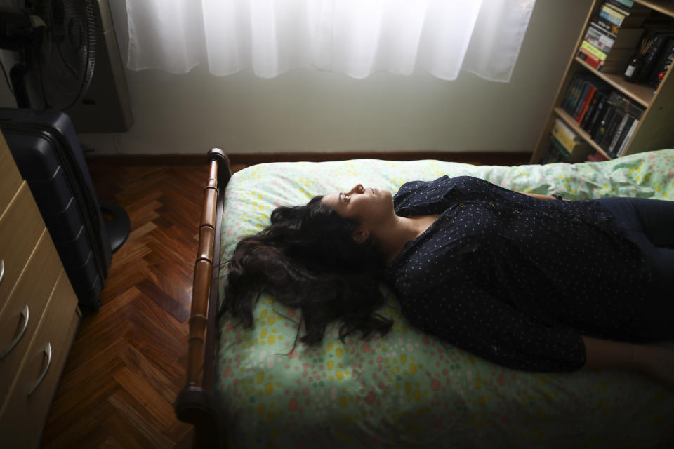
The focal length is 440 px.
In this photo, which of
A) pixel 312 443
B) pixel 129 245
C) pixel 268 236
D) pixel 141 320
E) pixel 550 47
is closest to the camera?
pixel 312 443

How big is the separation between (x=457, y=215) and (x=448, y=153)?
154 cm

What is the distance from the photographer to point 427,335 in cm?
113

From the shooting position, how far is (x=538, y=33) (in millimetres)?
2320

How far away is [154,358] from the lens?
1.53 m

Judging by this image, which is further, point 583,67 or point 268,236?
point 583,67

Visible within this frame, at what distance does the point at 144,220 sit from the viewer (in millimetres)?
2088

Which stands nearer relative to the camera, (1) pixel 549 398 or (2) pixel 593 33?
(1) pixel 549 398

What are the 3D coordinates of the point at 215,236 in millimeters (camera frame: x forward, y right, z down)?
(1396, -381, 36)

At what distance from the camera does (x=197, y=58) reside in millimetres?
2107

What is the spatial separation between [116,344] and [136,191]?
0.96 m

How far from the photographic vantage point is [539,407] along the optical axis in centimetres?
106

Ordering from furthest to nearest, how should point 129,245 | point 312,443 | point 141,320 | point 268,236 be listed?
point 129,245 > point 141,320 > point 268,236 > point 312,443

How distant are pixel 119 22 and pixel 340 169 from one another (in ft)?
4.18

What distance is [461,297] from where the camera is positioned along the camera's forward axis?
1.08 meters

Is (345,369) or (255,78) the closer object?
(345,369)

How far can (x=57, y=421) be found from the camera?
134 centimetres

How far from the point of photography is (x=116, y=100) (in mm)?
2086

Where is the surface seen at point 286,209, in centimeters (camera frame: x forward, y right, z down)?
(136, -15, -5)

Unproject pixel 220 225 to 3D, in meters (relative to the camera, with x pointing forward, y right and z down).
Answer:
(1.45, -0.38, 0.00)

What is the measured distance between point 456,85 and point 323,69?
30.2 inches

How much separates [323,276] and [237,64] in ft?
4.40

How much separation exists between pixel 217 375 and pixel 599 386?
3.04 feet
